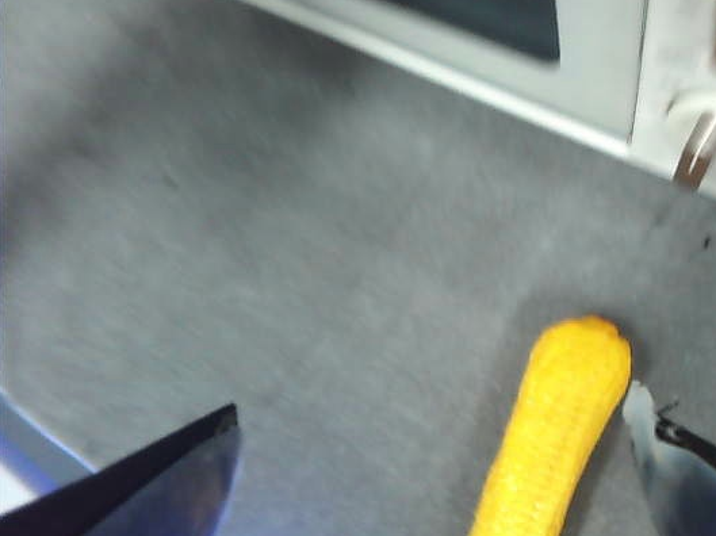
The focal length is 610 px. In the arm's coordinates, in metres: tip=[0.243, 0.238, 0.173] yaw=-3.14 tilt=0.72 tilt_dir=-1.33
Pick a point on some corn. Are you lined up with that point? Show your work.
Corn: pixel (552, 455)
Spot straight below the gripper: (503, 465)
Gap right in the picture ~ 0.021 m
Gap up in the picture ~ 0.004 m
Picture right, in the arm's axes = (cos(yaw), sin(yaw)) = (cos(-3.14), sin(-3.14)) = (-1.000, -0.002)
Picture up, in the arm's axes = (-sin(yaw), cos(yaw)) = (0.002, -1.000)
Move = gap right * picture right + gap up * picture up = 0.021 * (-1.000, -0.002) + 0.004 * (0.002, -1.000) = (-0.021, -0.004) m
New position = tip + move = (0.243, 0.238) + (-0.021, -0.004) = (0.222, 0.234) m
Length of the move = sqrt((-0.021)**2 + (-0.004)**2) = 0.021 m
Lined up (within 0.02 m)? 0.021 >= 0.02, so no
